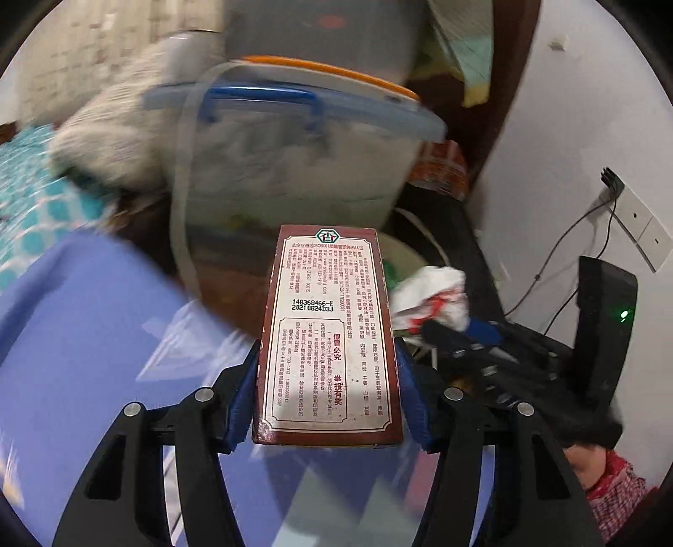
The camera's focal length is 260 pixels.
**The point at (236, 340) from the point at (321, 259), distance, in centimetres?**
12.2cm

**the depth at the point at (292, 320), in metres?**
0.112m

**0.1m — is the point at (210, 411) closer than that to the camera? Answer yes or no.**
yes

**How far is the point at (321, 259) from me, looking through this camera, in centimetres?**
13.5cm

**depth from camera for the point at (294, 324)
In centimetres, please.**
11.1cm

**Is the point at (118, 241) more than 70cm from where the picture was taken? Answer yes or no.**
no

